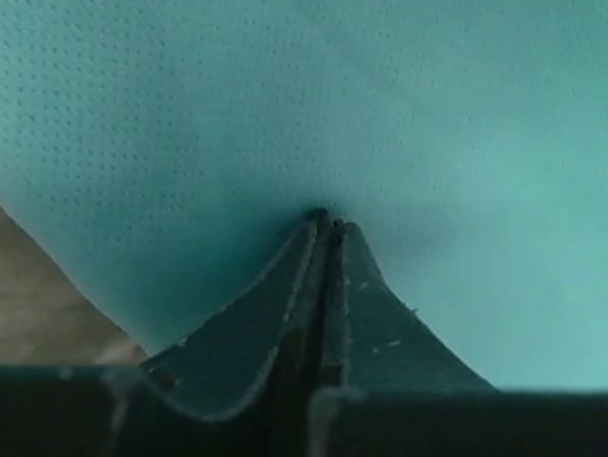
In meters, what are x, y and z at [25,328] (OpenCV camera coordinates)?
(-0.046, 0.016, 0.137)

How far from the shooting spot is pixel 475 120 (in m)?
0.15

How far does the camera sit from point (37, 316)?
0.14 meters

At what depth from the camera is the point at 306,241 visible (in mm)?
129

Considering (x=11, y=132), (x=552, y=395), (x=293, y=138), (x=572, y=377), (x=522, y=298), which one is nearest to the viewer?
(x=552, y=395)

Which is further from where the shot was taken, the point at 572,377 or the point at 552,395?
the point at 572,377

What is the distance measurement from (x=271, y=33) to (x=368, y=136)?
0.03 m

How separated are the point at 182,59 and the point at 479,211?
0.07 m

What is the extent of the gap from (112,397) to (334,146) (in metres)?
0.11

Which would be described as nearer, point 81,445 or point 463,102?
point 81,445

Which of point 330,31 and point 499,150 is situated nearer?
point 330,31

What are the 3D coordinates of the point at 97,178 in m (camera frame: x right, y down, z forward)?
(-0.032, -0.008, 0.126)

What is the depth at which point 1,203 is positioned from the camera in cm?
12.3

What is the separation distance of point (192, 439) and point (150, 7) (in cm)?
8.6

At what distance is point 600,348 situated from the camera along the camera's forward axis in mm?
206

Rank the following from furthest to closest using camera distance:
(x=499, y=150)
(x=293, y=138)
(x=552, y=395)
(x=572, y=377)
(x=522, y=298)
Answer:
(x=572, y=377) → (x=522, y=298) → (x=499, y=150) → (x=293, y=138) → (x=552, y=395)

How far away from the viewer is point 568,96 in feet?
0.54

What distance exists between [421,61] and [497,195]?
0.04 meters

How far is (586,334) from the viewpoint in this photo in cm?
20.1

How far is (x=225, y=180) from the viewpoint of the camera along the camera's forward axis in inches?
5.34

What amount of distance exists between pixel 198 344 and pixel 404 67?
0.242 ft

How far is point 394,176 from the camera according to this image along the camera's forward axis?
152 mm

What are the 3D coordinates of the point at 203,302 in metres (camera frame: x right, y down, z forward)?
(-0.018, 0.013, 0.145)
